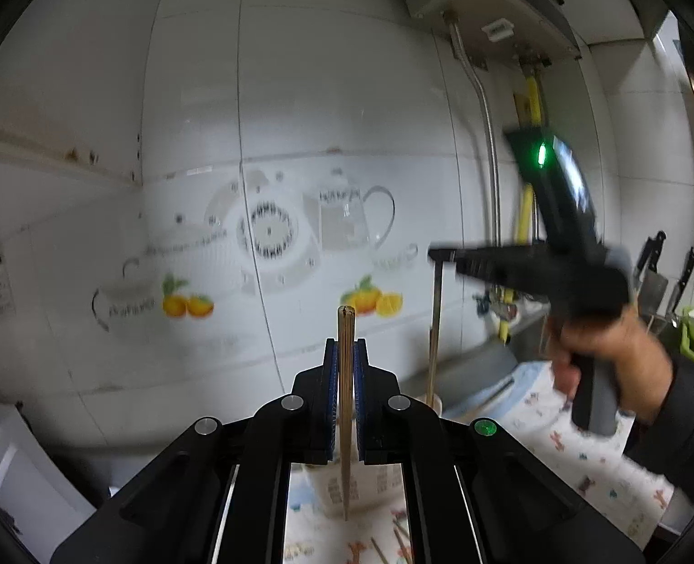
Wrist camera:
1. Depth of the spot at (x=223, y=219) from the viewer (cm)? Digits only.
29.6
2. What's the camera's distance to the spot at (x=165, y=405) (cm)? Digits only.
30.7
3. Depth reading at the spot at (x=388, y=52) (cm)? Digits only.
32.1
